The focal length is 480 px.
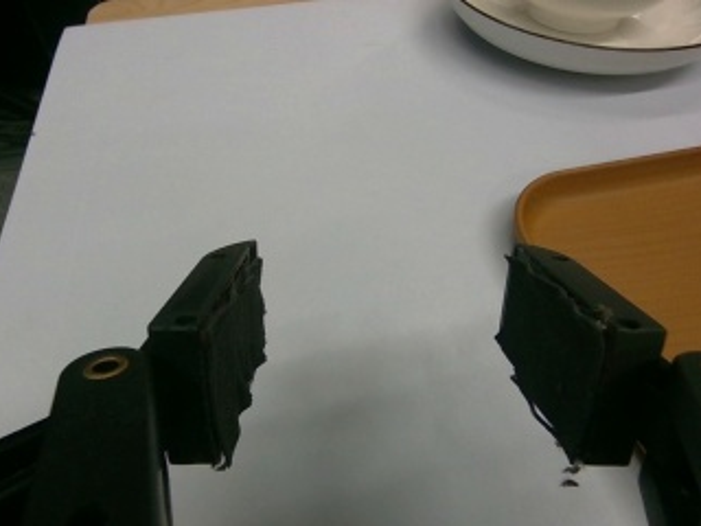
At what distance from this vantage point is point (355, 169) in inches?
8.99

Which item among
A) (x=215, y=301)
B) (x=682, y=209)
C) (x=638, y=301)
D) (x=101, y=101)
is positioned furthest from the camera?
(x=101, y=101)

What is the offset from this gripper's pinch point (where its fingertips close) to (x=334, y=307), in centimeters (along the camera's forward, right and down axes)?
(6.5, -1.4, 1.0)

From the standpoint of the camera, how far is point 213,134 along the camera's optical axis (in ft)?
0.806

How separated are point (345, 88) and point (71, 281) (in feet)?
0.578

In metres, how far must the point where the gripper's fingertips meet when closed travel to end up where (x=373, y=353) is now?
0.059

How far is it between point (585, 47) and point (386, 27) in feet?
0.436

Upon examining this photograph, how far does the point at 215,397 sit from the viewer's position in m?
0.074

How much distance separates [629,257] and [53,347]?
0.725 feet

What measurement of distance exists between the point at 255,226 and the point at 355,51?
16.0cm

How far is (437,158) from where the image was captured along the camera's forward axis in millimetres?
233

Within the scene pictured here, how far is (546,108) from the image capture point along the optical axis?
0.261 metres

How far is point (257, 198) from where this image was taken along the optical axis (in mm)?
216

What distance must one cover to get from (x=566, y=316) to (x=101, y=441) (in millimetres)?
72

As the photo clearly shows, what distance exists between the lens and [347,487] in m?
0.138

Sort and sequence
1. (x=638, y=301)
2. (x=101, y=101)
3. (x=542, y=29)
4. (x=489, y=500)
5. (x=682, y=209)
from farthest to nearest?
(x=542, y=29) > (x=101, y=101) > (x=682, y=209) > (x=638, y=301) > (x=489, y=500)

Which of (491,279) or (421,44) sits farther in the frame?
(421,44)

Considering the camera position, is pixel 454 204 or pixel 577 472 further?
pixel 454 204

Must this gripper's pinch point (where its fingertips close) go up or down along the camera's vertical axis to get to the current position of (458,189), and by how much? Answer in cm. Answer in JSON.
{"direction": "up", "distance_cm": 4.0}

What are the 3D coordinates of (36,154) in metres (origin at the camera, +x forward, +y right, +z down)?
(0.235, -0.160, -0.055)

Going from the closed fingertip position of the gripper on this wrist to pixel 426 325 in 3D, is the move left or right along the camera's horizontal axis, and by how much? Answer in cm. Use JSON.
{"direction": "right", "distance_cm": 2.0}

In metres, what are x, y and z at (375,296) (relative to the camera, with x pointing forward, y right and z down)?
(0.181, 0.009, 0.013)

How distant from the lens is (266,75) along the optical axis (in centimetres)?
28.2

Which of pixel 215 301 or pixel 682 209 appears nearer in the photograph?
pixel 215 301

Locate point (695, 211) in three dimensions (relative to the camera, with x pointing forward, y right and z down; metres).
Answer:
(0.207, 0.148, -0.022)

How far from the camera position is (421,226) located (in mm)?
205

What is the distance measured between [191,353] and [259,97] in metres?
0.226
